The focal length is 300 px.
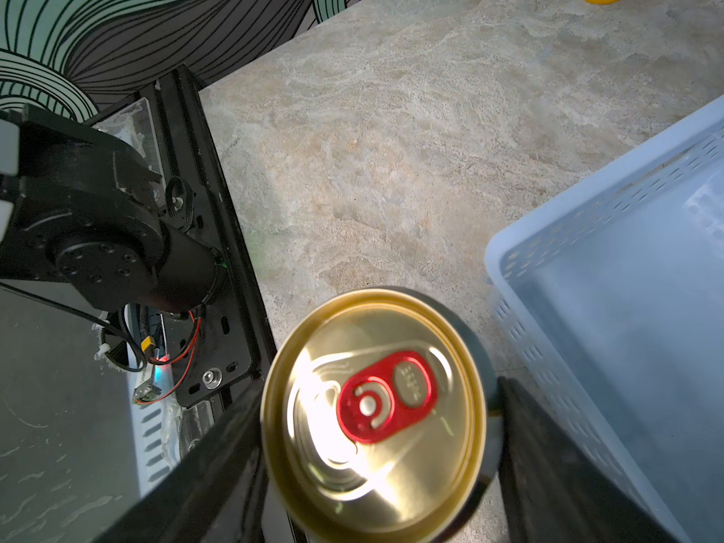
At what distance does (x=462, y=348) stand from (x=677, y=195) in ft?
0.957

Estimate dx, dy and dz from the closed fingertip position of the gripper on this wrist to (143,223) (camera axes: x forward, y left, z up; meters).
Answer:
(0.102, 0.141, 0.078)

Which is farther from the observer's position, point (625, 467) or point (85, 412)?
point (85, 412)

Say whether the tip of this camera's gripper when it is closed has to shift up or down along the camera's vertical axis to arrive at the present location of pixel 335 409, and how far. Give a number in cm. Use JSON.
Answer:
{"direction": "up", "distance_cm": 1.9}

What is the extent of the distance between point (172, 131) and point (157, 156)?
1.59 inches

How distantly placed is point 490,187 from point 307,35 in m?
0.364

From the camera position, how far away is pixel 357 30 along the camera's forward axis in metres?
0.426

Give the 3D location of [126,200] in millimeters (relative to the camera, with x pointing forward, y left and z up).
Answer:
(193, 142, 40)

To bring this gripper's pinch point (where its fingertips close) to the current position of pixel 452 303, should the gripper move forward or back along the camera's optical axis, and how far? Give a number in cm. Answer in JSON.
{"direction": "forward", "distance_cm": 15.1}

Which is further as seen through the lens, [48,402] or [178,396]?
[48,402]

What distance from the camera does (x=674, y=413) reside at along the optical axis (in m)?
0.186

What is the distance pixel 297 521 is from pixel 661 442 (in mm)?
237

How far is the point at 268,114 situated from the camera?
15.66 inches

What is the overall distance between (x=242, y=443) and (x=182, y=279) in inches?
8.63

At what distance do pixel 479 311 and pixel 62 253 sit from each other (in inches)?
10.65

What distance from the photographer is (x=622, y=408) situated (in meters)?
0.193

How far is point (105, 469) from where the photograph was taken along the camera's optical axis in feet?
0.869

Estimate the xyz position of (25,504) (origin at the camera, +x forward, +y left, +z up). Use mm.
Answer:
(268, 275, -178)

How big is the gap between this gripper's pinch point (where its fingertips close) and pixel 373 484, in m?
0.028

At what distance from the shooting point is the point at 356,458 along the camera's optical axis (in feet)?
0.231

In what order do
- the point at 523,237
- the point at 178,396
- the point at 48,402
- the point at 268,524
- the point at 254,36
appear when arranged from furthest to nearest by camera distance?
the point at 254,36 → the point at 48,402 → the point at 178,396 → the point at 523,237 → the point at 268,524

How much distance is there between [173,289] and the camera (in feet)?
0.819

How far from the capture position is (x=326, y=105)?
0.377 meters

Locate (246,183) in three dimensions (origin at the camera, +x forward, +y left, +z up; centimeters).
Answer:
(35.6, 13.0, 9.4)

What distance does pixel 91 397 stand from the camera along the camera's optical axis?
29.4 cm

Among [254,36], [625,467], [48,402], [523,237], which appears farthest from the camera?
[254,36]
